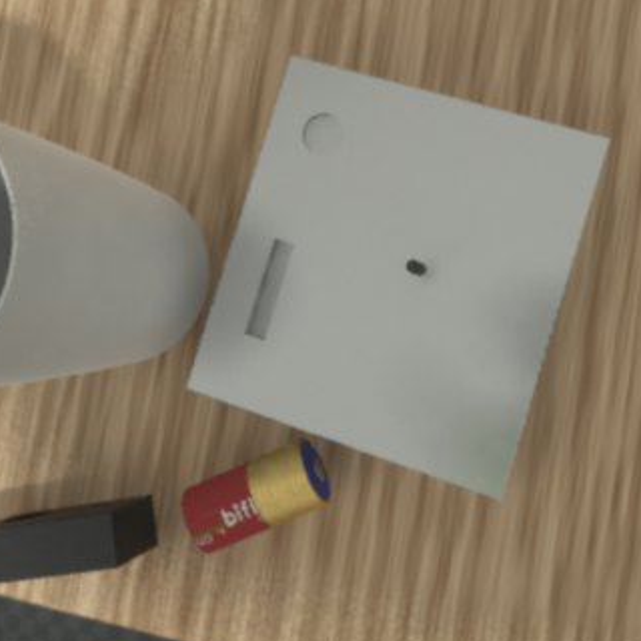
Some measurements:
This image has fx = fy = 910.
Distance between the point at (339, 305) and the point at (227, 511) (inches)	3.4in
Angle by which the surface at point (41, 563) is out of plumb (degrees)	90°
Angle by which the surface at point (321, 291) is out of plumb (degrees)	90°
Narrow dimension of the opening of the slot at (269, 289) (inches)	0.3in
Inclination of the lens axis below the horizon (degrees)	76°
